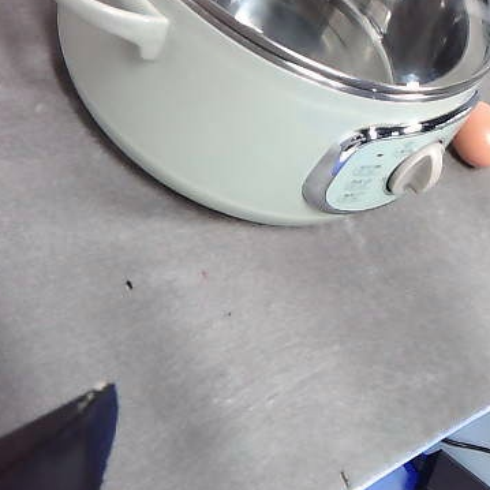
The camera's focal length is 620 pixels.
Question: To swap the lid and the egg at pixel (479, 142), which way should someone at the camera slide the lid, left or right?
Answer: Right.

Question: In a mirror-image copy of the picture, is the lid farther right than the egg at pixel (479, 142)?
Answer: Yes.

